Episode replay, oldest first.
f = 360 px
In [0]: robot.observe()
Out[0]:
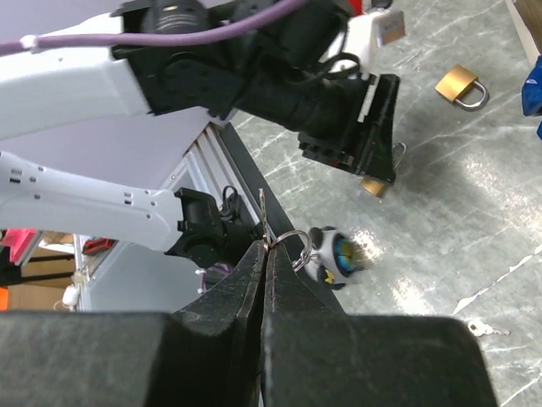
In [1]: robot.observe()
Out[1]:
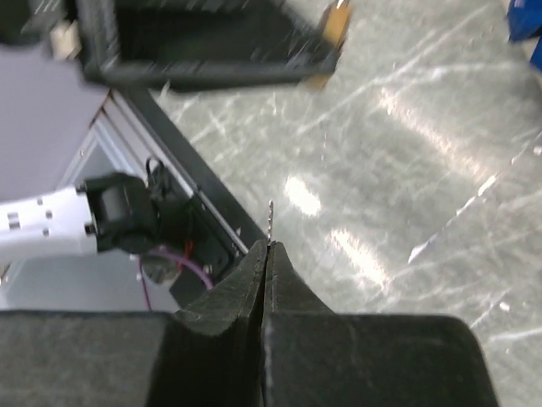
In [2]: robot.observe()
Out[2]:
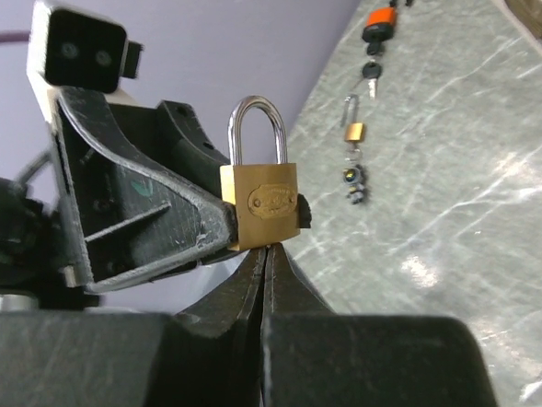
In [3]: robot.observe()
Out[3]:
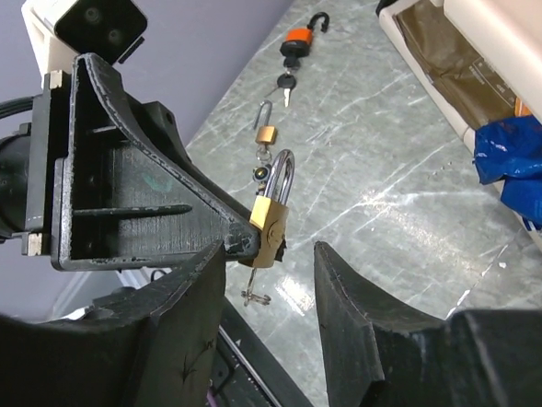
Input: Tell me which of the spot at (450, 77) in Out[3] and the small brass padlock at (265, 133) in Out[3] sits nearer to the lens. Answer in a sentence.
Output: In the depth comparison of the spot at (450, 77) in Out[3] and the small brass padlock at (265, 133) in Out[3], the closer one is the spot at (450, 77) in Out[3].
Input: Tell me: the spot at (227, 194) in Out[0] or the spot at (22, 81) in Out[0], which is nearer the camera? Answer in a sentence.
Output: In the comparison between the spot at (227, 194) in Out[0] and the spot at (22, 81) in Out[0], the closer to the camera is the spot at (22, 81) in Out[0].
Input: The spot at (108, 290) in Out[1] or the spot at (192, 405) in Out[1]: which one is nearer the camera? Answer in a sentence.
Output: Comparing the spot at (108, 290) in Out[1] and the spot at (192, 405) in Out[1], the smaller distance from the camera belongs to the spot at (192, 405) in Out[1].
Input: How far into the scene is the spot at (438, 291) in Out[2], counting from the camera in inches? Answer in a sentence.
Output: The spot at (438, 291) in Out[2] lies at roughly 15.9 in from the camera.
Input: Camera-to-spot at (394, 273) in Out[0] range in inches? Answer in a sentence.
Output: The spot at (394, 273) in Out[0] lies at roughly 16.0 in from the camera.
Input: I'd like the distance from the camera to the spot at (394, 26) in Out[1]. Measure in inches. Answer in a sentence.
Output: Looking through the camera, the spot at (394, 26) in Out[1] is about 15.5 in away.
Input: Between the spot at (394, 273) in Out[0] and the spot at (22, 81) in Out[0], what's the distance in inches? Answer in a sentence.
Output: The estimated distance from the spot at (22, 81) in Out[0] to the spot at (394, 273) in Out[0] is 15.0 in.
